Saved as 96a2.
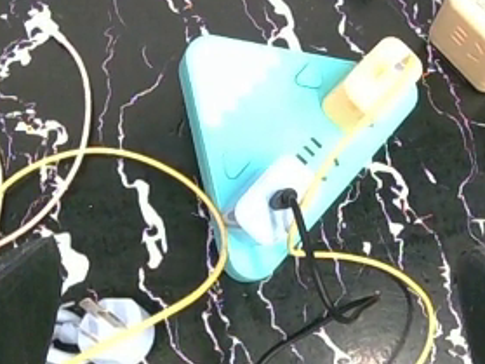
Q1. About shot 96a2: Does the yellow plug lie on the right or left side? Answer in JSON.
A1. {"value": "right"}

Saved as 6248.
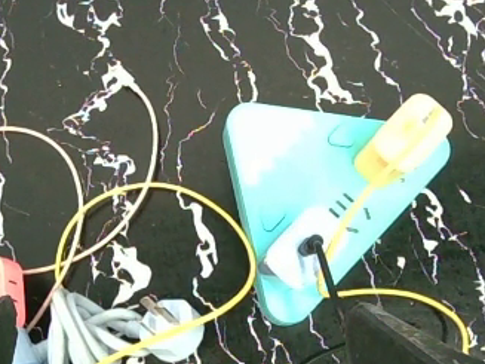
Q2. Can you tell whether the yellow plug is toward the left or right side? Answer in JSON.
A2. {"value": "right"}

